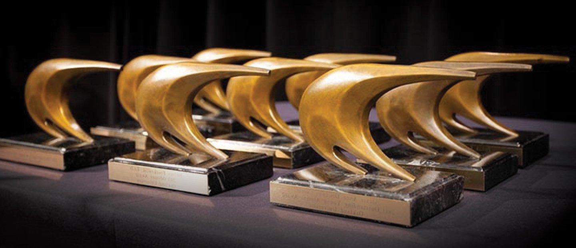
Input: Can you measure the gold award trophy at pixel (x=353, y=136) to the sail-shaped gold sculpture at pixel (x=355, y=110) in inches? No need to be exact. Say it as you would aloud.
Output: one inch
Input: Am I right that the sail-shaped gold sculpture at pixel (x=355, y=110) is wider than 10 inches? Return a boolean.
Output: false
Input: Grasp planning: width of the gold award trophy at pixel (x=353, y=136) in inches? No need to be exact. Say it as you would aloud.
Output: six inches
